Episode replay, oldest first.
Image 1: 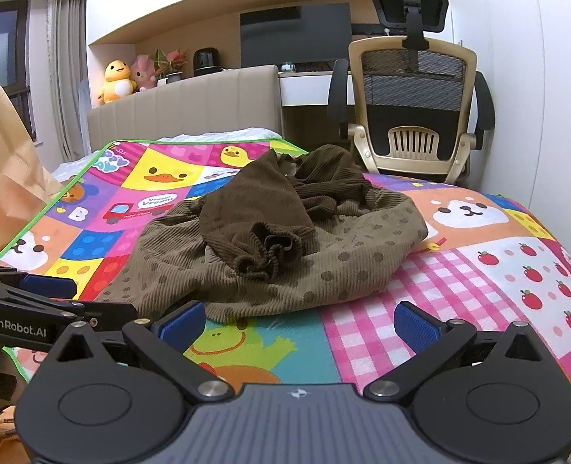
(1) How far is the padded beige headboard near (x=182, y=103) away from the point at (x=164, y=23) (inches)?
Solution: I get 33.6 in.
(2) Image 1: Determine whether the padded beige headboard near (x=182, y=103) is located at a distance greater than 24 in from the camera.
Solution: Yes.
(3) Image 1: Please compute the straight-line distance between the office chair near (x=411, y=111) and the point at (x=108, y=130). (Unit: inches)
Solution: Roughly 72.9 in.
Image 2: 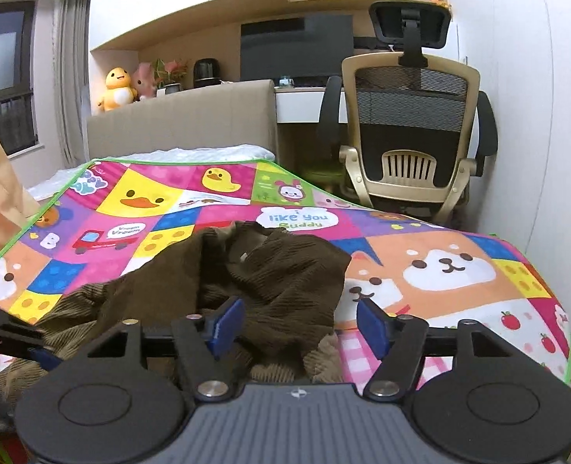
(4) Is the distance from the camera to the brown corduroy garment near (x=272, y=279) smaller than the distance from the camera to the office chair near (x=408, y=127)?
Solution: Yes.
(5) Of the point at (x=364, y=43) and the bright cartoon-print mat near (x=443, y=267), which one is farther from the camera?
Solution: The point at (x=364, y=43) is farther.
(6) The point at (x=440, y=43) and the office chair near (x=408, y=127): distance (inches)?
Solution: Roughly 12.8 in.
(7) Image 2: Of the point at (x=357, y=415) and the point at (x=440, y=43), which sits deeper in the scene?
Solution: The point at (x=440, y=43).
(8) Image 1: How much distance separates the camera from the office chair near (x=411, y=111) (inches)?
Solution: The office chair near (x=411, y=111) sits about 36.6 in away.
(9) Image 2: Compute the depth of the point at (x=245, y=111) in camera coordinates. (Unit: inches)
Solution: Roughly 52.1 in.
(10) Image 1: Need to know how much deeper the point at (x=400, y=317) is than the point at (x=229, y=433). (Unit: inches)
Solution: That's about 3.3 in.
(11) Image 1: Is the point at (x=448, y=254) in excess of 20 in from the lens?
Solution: No.
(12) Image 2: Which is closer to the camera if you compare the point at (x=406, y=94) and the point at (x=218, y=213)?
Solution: Going with the point at (x=218, y=213).
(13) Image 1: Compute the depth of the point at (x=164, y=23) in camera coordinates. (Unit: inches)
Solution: Close to 61.8 in.
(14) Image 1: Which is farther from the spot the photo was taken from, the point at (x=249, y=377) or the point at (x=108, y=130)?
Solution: Looks like the point at (x=108, y=130).
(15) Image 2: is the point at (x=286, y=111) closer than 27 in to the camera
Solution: No.
